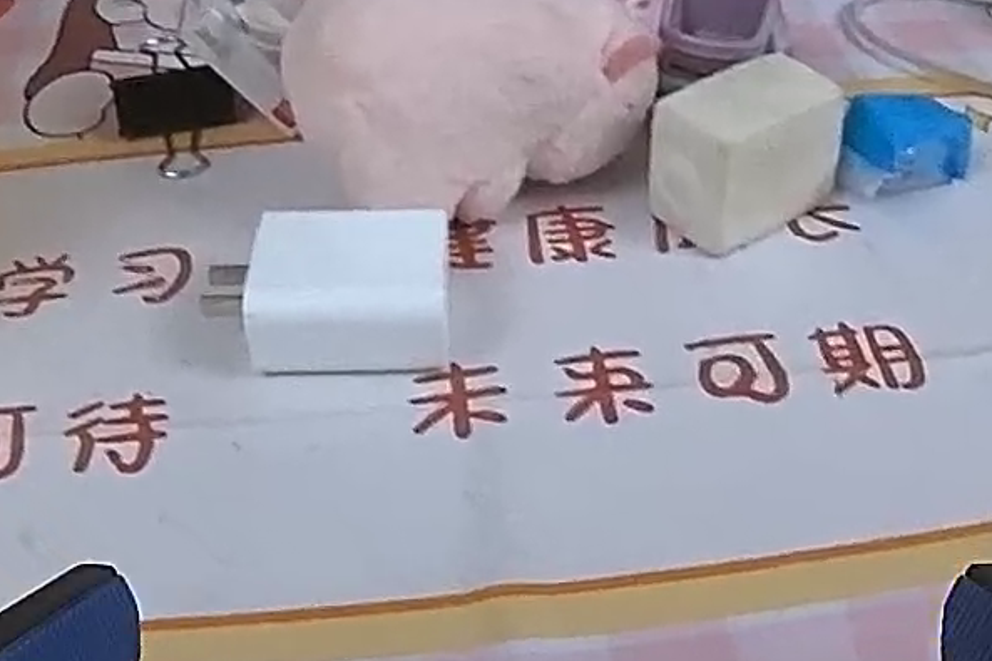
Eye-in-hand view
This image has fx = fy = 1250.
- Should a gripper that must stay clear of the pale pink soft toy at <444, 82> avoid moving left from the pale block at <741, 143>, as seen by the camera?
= yes
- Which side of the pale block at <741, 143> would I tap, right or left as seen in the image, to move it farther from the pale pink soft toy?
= left
